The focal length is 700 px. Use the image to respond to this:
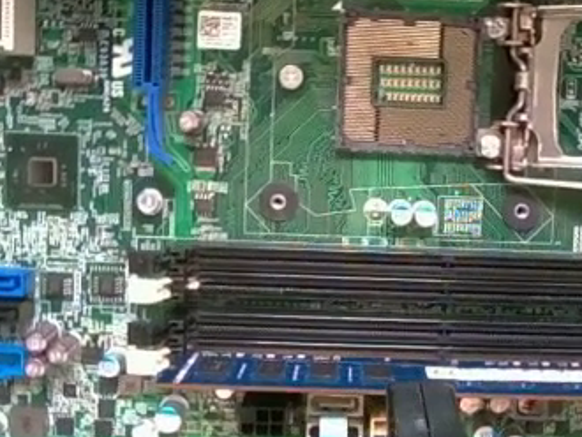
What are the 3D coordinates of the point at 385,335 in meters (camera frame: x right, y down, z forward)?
(0.029, 0.036, 0.211)

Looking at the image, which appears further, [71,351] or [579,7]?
[71,351]

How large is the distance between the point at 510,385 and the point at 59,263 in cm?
13.9

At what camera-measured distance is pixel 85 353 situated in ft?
0.733

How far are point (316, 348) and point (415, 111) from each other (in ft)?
0.254

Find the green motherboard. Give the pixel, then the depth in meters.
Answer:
(302,138), 0.212 meters

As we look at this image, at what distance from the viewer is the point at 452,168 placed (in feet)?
0.688

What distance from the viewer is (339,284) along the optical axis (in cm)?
21.1

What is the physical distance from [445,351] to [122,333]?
0.099 metres

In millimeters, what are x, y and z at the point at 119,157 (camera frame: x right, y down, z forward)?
(-52, -19, 218)

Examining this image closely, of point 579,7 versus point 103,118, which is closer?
point 579,7

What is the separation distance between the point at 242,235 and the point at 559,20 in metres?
0.115

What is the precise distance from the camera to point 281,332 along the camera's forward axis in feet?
0.704

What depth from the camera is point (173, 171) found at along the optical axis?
0.217m

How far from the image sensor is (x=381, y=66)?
0.680 ft

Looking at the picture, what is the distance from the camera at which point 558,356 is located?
20.7 cm

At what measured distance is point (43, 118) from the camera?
0.219m
